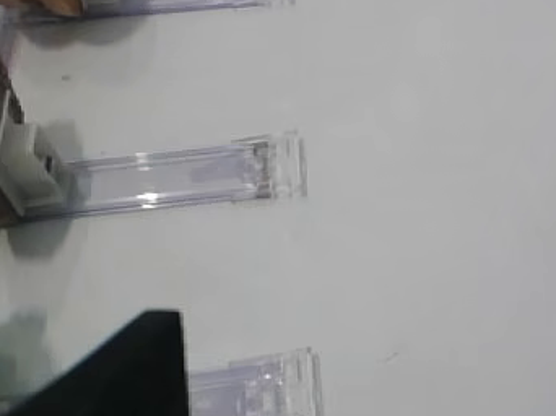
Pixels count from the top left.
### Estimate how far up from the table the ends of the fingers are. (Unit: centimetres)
The drop is 20.8 centimeters.

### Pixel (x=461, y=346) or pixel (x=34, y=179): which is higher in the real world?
Pixel (x=34, y=179) is higher.

